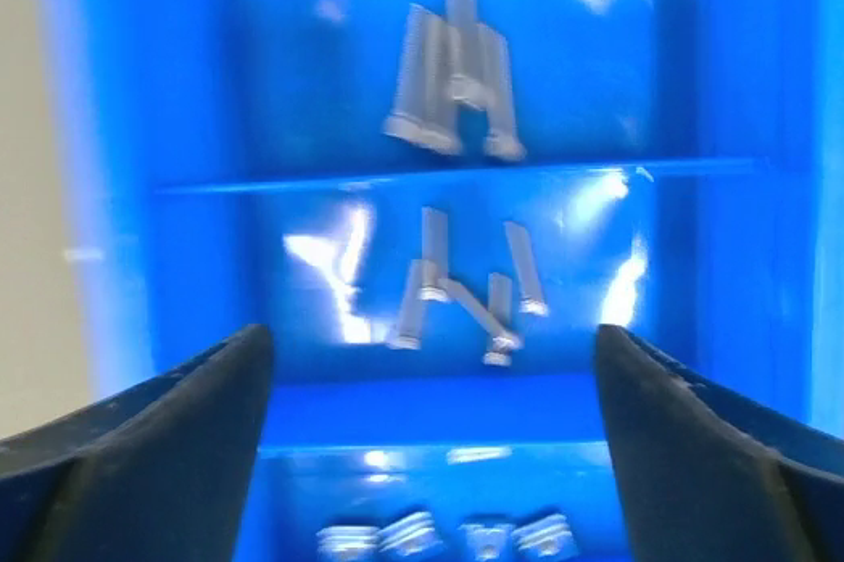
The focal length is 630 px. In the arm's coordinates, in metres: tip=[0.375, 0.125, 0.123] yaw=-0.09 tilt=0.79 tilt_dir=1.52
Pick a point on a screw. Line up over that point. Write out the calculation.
Screw: at (532, 303)
Going straight down, the gripper lands at: (445, 282)
Error right in the picture ≈ 0.035 m
Error up in the picture ≈ -0.008 m
Picture right, in the arm's axes = (cos(yaw), sin(yaw)) = (cos(-0.09), sin(-0.09)) = (0.996, -0.090)
Picture up, in the arm's axes = (-sin(yaw), cos(yaw)) = (0.090, 0.996)
Move = error right × picture right + error up × picture up = 0.035 × (0.996, -0.090) + (-0.008) × (0.090, 0.996) = (0.034, -0.011) m
Target = tip + move = (0.375, 0.125) + (0.034, -0.011) = (0.409, 0.114) m
Length of the move = √(0.034² + (-0.011)²) = 0.036 m
Lined up before the move (within 0.02 m)? 0.036 ≥ 0.02, so no
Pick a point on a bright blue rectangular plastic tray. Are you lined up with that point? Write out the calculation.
Bright blue rectangular plastic tray: at (227, 0)
Going straight down, the gripper lands at: (445, 282)
Error right in the picture ≈ -0.081 m
Error up in the picture ≈ 0.104 m
Picture right, in the arm's axes = (cos(yaw), sin(yaw)) = (cos(-0.09), sin(-0.09)) = (0.996, -0.090)
Picture up, in the arm's axes = (-sin(yaw), cos(yaw)) = (0.090, 0.996)
Move = error right × picture right + error up × picture up = -0.081 × (0.996, -0.090) + 0.104 × (0.090, 0.996) = (-0.071, 0.111) m
Target = tip + move = (0.375, 0.125) + (-0.071, 0.111) = (0.304, 0.236) m
Length of the move = √((-0.071)² + 0.111²) = 0.132 m
Lined up (within 0.02 m)? 0.132 ≥ 0.02, so no
